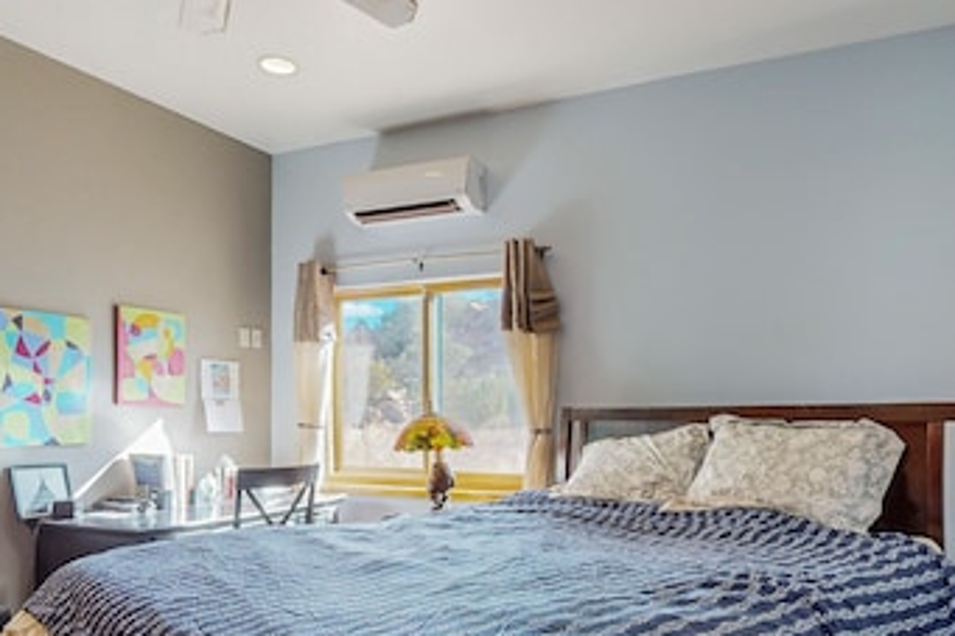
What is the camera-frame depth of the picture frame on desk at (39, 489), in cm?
345.5
